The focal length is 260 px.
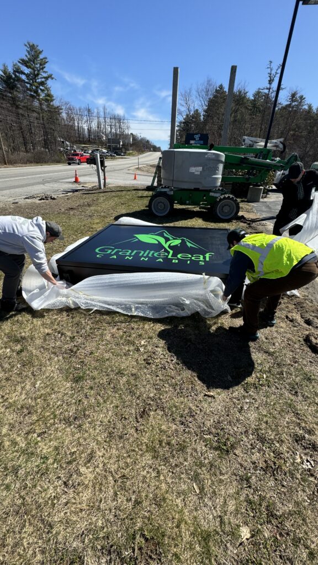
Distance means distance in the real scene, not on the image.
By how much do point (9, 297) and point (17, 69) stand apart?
2066 inches

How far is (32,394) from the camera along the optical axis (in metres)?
2.40

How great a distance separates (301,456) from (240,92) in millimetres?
46679

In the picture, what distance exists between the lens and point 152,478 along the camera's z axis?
1781 mm

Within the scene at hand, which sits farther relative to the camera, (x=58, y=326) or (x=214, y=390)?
(x=58, y=326)

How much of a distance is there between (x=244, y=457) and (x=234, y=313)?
1877 millimetres

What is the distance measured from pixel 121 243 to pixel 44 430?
322 cm

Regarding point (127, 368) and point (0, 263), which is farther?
point (0, 263)

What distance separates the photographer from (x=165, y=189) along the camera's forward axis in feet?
26.8

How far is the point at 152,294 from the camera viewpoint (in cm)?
350

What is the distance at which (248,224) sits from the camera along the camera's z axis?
7.96 meters

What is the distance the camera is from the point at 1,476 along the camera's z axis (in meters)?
1.78

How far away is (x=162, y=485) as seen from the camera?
1740mm

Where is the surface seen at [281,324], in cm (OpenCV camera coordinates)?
(165, 57, 345)

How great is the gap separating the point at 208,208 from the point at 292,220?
224 inches

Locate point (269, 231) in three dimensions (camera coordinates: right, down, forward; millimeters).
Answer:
(3191, -1472, 7395)

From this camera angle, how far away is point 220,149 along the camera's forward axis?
10234mm

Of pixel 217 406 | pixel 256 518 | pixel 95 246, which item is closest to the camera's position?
pixel 256 518

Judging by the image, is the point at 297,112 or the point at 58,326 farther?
the point at 297,112

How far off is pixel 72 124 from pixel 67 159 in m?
36.9

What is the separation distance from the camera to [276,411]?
2270 mm

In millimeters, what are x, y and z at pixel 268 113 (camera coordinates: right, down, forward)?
(14808, -22791, 34656)

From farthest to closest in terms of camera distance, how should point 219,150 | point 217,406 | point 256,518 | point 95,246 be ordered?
1. point 219,150
2. point 95,246
3. point 217,406
4. point 256,518
